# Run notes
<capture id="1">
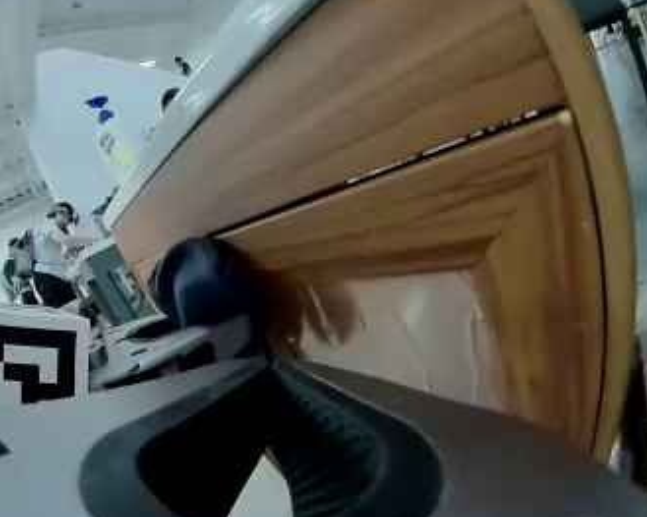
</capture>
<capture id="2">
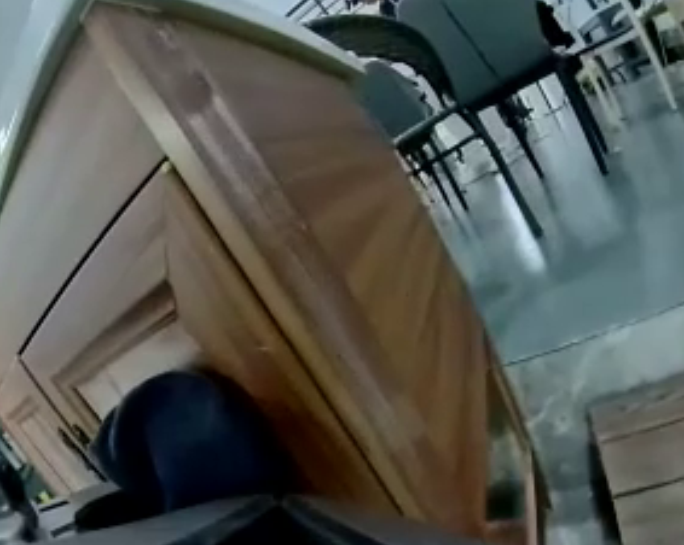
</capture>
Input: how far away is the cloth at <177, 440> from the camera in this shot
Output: 5.4 in
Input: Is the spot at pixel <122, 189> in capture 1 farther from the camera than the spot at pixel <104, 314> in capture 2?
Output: Yep
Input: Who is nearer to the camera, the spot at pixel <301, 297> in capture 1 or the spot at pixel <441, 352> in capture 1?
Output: The spot at pixel <441, 352> in capture 1
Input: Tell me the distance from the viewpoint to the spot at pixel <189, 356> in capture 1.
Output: 6.9 in
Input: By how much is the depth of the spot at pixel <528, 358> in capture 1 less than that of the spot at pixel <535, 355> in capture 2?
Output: 14.6 in
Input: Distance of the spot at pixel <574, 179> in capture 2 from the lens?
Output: 48.0 in
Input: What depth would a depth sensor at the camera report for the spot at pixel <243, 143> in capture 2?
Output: 5.7 in
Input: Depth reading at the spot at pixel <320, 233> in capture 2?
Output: 6.7 in
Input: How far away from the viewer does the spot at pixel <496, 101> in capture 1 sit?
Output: 3.2 in
